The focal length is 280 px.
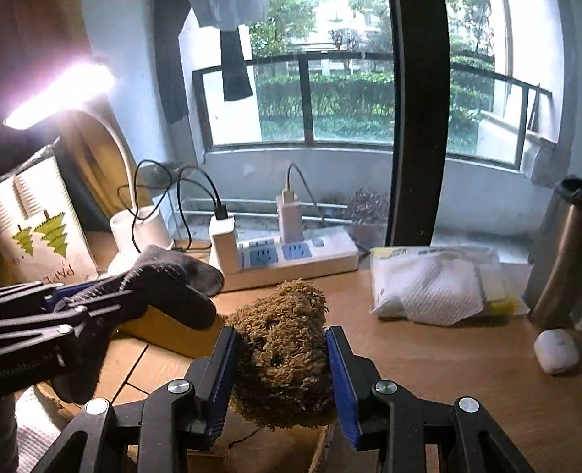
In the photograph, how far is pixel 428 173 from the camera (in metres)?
0.37

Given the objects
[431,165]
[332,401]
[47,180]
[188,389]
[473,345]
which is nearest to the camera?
[188,389]

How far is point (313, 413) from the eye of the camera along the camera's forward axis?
0.09 metres

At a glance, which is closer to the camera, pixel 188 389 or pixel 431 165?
pixel 188 389

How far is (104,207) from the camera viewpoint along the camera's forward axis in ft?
1.41

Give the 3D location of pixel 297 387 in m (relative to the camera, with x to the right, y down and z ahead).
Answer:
(0.003, 0.057, 0.095)

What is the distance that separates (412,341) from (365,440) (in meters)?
0.22

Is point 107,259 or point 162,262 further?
point 107,259

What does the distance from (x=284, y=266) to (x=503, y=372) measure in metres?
0.28

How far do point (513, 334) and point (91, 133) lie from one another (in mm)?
629

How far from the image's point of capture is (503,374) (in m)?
0.19

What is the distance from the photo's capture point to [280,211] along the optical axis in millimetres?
353

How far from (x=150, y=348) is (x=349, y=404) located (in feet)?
0.85

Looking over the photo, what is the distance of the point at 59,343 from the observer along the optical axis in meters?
0.08

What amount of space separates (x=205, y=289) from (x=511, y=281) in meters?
0.33

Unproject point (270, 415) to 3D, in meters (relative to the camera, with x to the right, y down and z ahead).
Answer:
(-0.008, 0.071, 0.097)

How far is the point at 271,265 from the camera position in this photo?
33.5cm

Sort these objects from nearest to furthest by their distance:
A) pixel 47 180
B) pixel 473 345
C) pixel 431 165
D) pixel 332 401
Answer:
1. pixel 332 401
2. pixel 473 345
3. pixel 47 180
4. pixel 431 165

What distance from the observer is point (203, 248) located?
1.363 ft

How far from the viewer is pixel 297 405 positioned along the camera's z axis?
94 mm

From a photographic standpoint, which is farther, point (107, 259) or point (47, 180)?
point (107, 259)

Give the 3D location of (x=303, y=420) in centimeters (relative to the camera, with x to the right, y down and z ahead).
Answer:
(0.6, 7.3, 9.5)

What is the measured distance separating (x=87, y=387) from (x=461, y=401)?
17.6 cm
